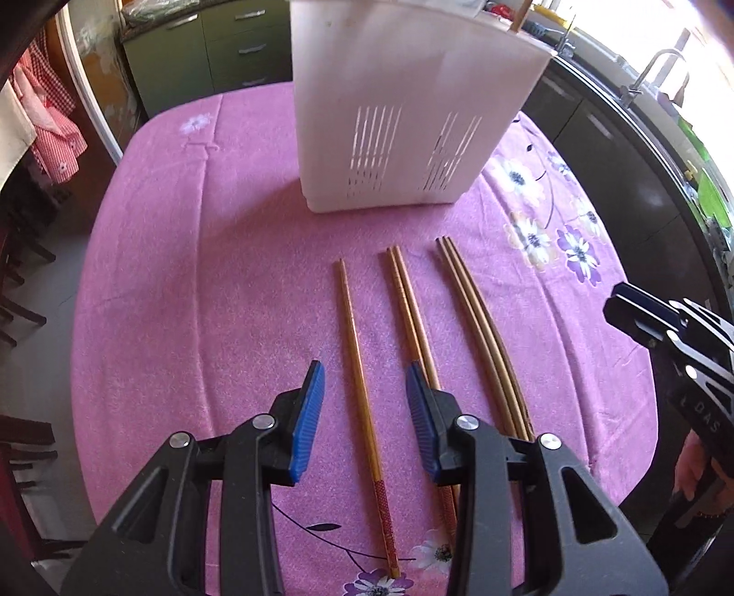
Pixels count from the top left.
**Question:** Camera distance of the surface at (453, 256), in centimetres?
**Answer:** Maybe 20.4 centimetres.

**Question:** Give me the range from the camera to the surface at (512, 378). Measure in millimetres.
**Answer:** 175 millimetres.

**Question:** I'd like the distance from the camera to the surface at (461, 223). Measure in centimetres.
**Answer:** About 22.2 centimetres from the camera.

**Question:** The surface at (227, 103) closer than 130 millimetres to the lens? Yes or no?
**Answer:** no

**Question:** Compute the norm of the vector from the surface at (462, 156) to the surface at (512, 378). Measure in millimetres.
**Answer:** About 160 millimetres, straight-line.

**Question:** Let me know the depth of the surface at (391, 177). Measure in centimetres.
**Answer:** Estimated at 18.2 centimetres.

